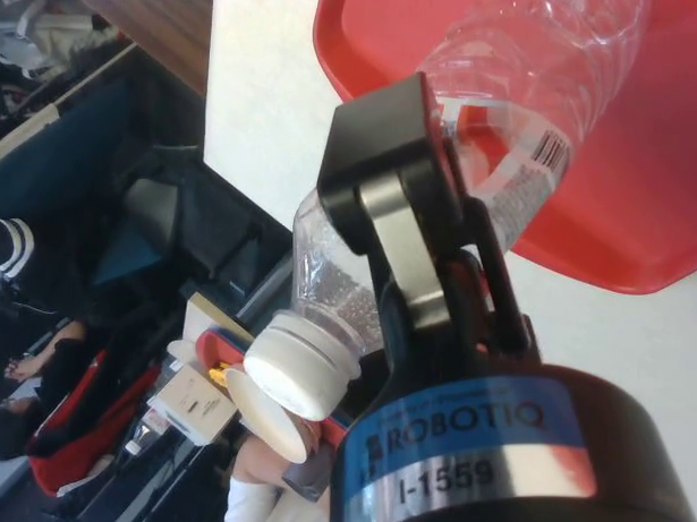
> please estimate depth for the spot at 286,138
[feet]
I'd say 1.8 ft.
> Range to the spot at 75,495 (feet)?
Somewhere near 13.5 ft.
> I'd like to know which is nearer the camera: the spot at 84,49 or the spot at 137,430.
The spot at 137,430, by the look of it.
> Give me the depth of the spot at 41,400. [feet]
It's 8.4 ft away.
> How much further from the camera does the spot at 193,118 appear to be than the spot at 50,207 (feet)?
Estimated 1.6 ft.
